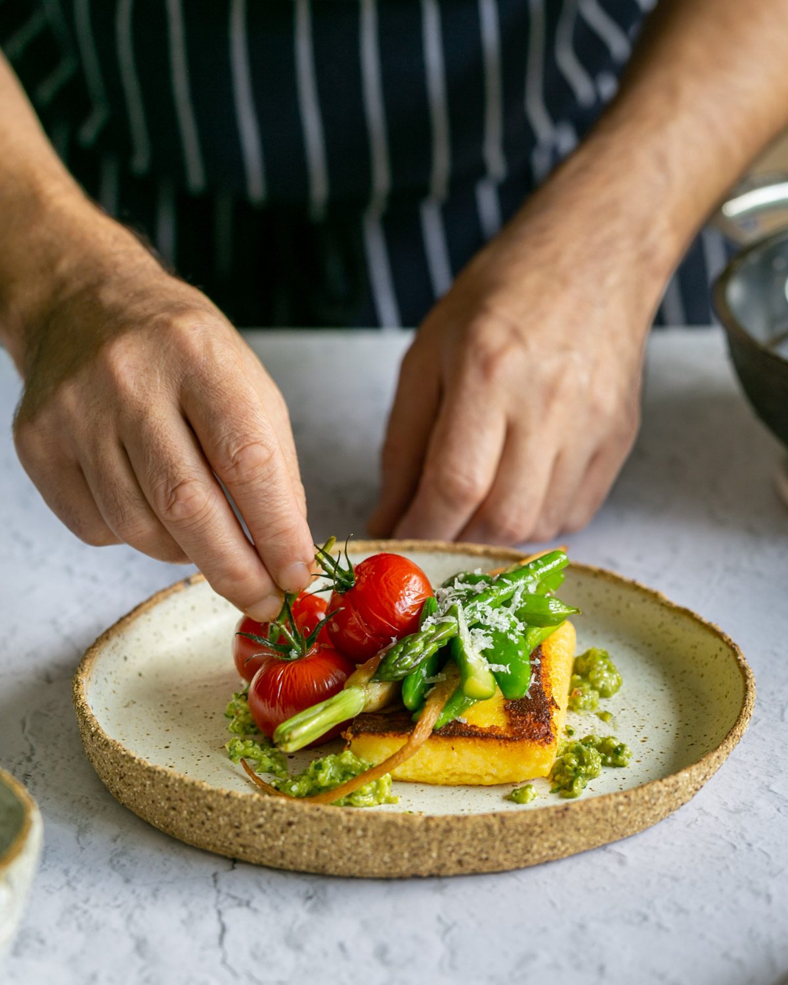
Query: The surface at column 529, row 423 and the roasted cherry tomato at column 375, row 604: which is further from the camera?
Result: The surface at column 529, row 423.
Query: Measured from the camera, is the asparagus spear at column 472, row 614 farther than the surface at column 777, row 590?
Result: No.
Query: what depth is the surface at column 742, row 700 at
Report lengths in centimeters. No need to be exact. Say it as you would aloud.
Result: Fifty-nine centimetres.
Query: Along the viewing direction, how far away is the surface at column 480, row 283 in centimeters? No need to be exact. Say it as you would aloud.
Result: Seventy-nine centimetres.
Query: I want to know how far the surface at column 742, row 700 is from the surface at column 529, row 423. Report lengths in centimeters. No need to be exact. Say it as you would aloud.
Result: Twenty centimetres.
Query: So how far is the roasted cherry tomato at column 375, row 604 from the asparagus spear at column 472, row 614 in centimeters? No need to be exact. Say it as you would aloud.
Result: Four centimetres.
